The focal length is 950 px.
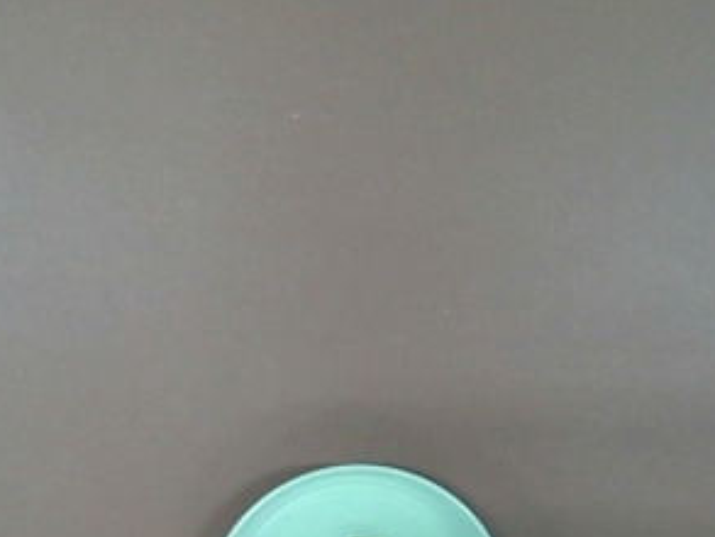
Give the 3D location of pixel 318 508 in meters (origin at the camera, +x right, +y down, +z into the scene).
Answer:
(-0.026, 0.159, 0.613)

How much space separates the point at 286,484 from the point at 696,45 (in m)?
0.394

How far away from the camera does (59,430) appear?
23.74 inches

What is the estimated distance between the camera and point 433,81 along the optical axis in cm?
64.4

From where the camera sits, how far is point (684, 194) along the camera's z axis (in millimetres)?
661

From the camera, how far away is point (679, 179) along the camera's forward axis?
661 millimetres

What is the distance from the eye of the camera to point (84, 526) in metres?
0.601

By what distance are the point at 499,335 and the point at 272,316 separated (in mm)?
152

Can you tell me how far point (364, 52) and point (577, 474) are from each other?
313mm

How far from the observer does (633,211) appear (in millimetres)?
656

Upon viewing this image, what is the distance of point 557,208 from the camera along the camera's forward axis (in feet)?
2.133

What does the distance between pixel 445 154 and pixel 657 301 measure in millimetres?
173

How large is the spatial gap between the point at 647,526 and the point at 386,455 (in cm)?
18.7

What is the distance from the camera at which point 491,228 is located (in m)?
0.644

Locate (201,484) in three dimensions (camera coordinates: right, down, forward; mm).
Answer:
(-104, 144, 612)

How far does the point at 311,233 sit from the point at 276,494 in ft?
0.563

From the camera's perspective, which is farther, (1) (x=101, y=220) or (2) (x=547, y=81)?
(2) (x=547, y=81)

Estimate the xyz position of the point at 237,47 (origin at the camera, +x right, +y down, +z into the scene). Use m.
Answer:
(-0.079, -0.140, 0.630)

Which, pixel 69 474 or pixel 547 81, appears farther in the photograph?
pixel 547 81

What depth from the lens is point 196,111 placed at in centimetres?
62.4
